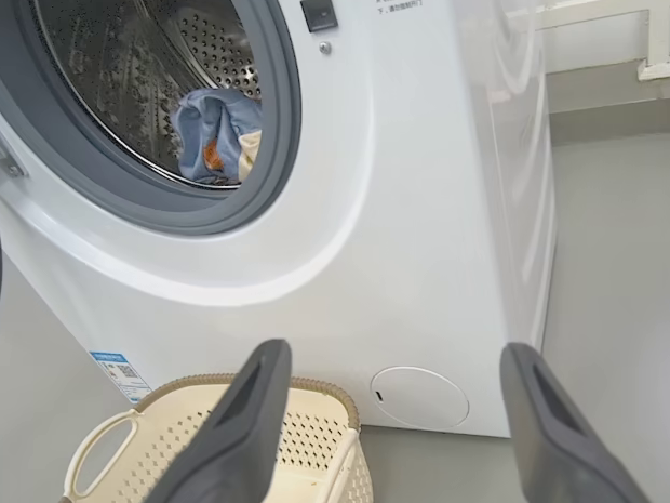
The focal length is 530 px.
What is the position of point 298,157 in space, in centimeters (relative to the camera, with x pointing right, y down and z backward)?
(-2.7, -7.4, -42.2)

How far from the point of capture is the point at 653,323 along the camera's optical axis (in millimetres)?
595

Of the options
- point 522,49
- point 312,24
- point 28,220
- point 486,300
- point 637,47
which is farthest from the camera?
point 637,47

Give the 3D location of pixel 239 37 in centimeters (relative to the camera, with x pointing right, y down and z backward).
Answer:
(-12.1, -27.6, -69.8)

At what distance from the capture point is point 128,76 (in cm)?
67.1

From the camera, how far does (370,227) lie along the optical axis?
16.20 inches

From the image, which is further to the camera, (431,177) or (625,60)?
(625,60)

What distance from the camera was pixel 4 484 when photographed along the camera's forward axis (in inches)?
29.10

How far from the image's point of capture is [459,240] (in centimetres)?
38.6

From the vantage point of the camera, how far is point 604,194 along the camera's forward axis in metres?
0.839

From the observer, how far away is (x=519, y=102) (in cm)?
48.4

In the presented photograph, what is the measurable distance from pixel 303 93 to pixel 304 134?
0.104 ft

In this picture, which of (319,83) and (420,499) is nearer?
(319,83)

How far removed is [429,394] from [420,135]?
26.5 centimetres

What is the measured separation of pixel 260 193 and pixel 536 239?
0.310 meters

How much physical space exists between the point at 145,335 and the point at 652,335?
0.591 meters

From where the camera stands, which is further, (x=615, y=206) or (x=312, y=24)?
(x=615, y=206)

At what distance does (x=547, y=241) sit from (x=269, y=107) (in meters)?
0.423

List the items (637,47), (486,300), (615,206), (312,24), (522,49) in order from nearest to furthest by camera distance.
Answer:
(312,24) < (486,300) < (522,49) < (615,206) < (637,47)

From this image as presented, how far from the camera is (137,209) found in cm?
52.9

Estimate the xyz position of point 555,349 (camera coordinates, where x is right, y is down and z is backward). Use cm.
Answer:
(26.5, 11.8, -60.6)

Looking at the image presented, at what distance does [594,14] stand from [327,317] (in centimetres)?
82.4

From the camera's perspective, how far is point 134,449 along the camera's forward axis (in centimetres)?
56.6
